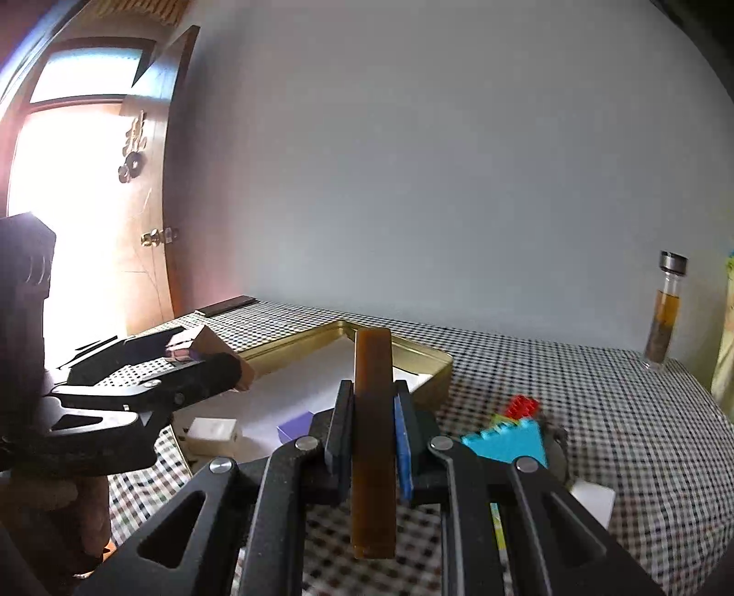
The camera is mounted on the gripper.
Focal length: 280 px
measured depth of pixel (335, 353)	16 inches.
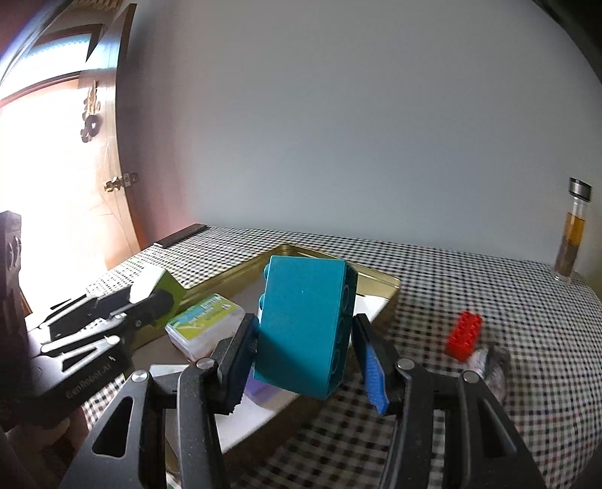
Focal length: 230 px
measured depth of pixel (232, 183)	23 inches.
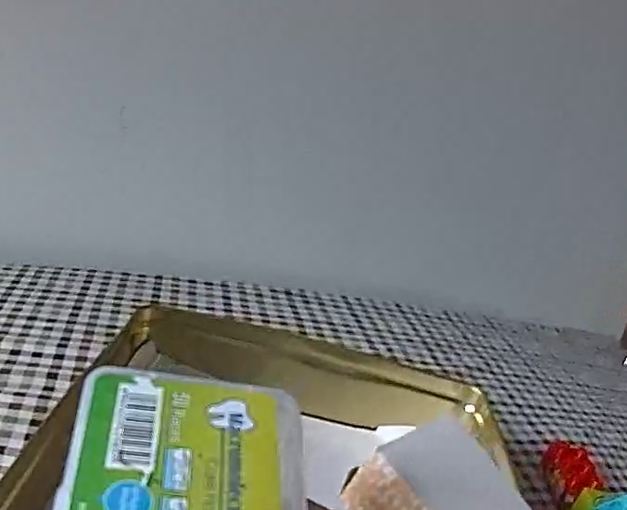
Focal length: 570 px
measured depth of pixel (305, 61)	18 inches.
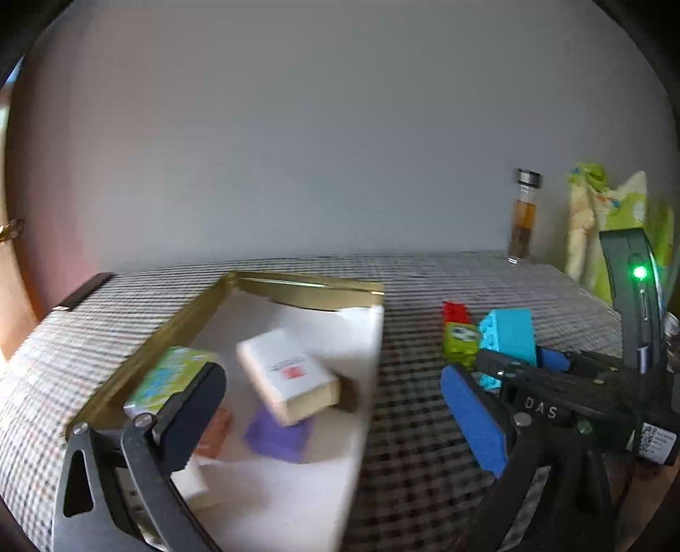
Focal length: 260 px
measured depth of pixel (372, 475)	6 inches.
